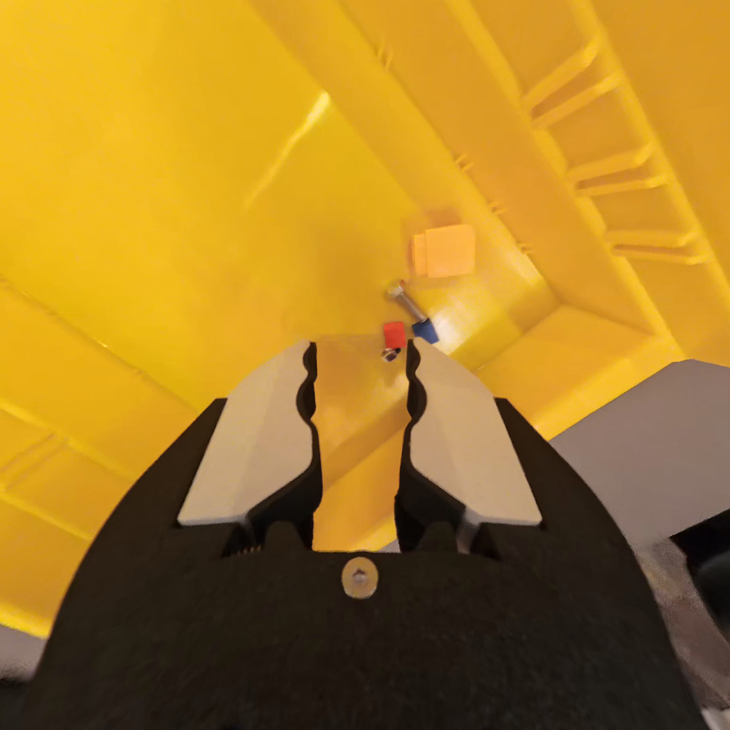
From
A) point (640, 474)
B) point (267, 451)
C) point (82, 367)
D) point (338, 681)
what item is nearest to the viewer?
point (338, 681)

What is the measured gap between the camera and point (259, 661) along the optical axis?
41 mm

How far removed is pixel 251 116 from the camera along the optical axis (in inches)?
4.81

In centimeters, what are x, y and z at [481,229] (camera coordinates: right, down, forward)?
(5.3, -6.2, 14.0)

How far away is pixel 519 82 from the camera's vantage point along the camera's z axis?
0.251ft

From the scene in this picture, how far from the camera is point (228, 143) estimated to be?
126 mm

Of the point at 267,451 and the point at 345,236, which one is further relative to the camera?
the point at 345,236

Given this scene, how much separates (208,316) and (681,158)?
172 mm

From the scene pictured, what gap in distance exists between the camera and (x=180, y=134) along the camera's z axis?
12.4 cm

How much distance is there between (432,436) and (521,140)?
9.0 cm

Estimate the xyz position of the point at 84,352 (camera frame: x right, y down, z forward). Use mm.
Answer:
(-139, -6, 151)

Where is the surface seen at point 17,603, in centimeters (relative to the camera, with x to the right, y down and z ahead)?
(-10.5, 7.2, 9.2)

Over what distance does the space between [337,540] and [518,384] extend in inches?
4.93

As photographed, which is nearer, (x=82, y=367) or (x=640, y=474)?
(x=82, y=367)

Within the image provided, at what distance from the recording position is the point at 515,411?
0.087 metres

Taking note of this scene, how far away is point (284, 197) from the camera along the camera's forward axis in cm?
13.4

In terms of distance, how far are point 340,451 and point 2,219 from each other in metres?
0.196

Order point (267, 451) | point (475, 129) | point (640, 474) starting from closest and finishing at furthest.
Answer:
point (267, 451), point (475, 129), point (640, 474)

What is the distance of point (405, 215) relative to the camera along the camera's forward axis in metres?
0.138

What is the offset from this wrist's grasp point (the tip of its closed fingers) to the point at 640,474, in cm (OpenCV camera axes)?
(18.6, 8.3, 6.2)

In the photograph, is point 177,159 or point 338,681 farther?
point 177,159

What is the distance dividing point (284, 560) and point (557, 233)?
13.1 cm

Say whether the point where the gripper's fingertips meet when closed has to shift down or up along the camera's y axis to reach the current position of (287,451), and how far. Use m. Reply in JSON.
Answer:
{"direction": "down", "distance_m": 0.031}

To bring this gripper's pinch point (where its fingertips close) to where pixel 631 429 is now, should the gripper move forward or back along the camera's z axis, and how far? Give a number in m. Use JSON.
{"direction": "forward", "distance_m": 0.047}

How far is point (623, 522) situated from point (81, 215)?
375 mm

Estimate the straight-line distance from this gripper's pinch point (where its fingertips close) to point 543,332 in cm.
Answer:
9.0

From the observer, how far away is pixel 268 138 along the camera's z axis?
0.125 m
